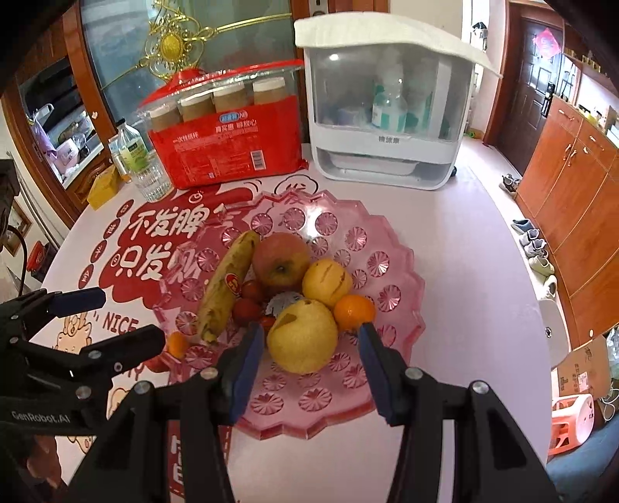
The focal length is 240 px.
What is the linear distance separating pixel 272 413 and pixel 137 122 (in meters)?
0.764

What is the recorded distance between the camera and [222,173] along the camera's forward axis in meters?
0.414

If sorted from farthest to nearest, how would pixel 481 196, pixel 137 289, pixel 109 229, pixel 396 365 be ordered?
pixel 109 229 → pixel 481 196 → pixel 137 289 → pixel 396 365

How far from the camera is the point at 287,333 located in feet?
0.650

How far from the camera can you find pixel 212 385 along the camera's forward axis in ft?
0.227

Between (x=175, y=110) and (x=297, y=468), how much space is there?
1.823 feet

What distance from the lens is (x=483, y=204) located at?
362 millimetres

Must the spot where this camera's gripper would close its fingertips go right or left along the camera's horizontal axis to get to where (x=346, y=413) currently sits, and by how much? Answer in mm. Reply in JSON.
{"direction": "right", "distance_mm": 26}

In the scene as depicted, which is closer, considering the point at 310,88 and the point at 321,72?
the point at 321,72

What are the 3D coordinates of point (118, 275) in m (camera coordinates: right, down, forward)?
(-0.353, 0.016, 0.332)

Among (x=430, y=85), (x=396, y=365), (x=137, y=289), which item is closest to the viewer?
(x=396, y=365)

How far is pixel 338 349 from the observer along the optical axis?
0.757 ft

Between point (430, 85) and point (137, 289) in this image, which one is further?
point (137, 289)

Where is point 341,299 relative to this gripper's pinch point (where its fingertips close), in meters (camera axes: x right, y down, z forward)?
(0.029, -0.005, 0.095)

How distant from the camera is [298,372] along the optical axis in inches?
7.77

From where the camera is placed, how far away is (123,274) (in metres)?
0.331

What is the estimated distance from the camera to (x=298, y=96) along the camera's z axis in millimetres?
343

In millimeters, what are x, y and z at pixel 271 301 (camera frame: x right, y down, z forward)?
(-47, 42, 281)

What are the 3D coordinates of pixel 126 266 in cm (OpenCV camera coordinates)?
(-34.2, -0.1, 34.2)

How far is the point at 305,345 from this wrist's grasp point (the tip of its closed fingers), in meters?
0.067

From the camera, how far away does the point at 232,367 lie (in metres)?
0.081

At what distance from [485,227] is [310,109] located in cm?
35.3

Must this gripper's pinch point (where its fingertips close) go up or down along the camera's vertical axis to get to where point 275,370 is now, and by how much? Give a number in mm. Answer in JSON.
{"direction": "down", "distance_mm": 70}

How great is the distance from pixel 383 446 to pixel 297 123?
19.43 inches

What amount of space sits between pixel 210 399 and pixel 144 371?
0.898ft

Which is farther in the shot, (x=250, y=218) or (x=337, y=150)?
(x=337, y=150)

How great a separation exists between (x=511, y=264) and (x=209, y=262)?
0.456 metres
